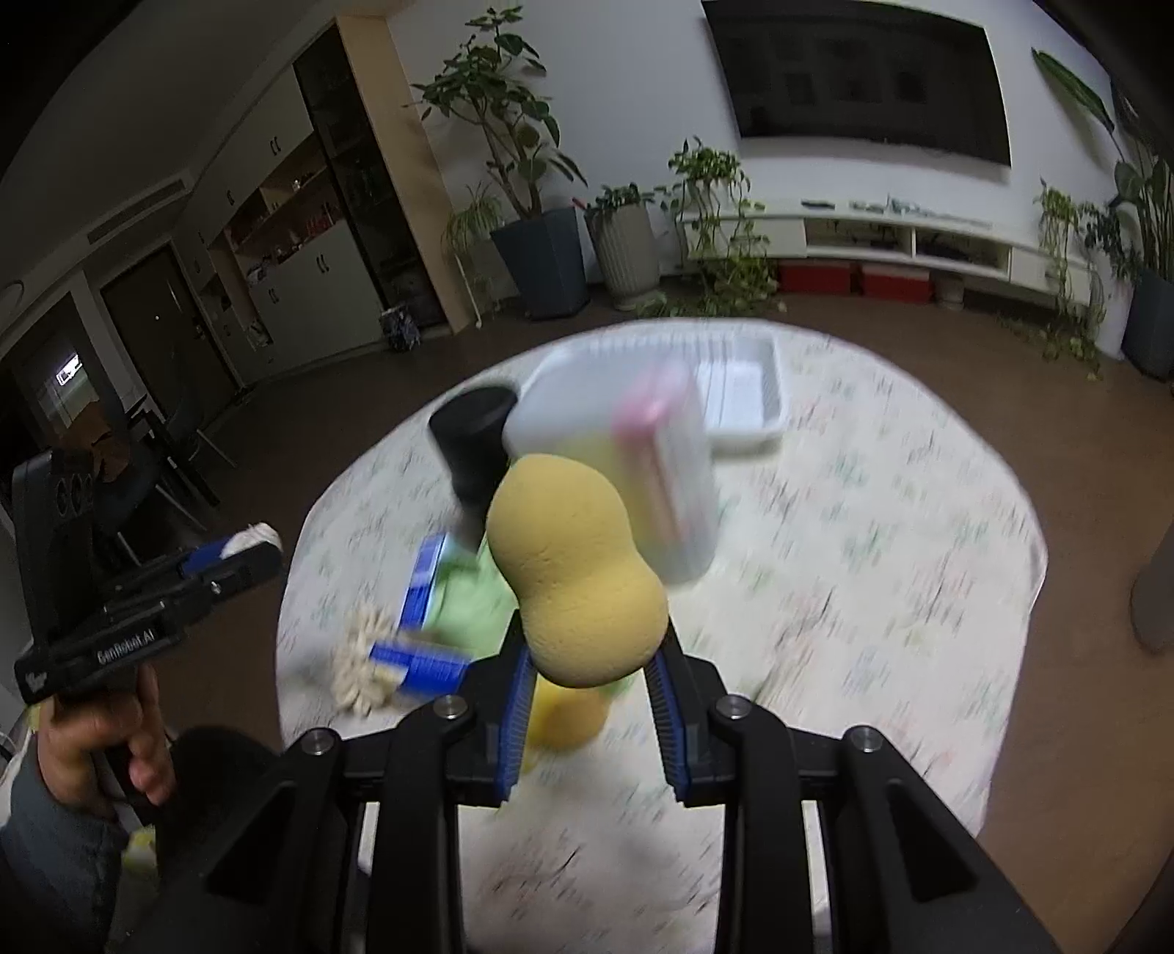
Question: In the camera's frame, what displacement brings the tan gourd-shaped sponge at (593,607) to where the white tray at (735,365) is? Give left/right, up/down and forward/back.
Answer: right 16 centimeters, up 18 centimeters and forward 37 centimeters

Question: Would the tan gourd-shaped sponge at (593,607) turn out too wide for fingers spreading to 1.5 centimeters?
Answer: yes

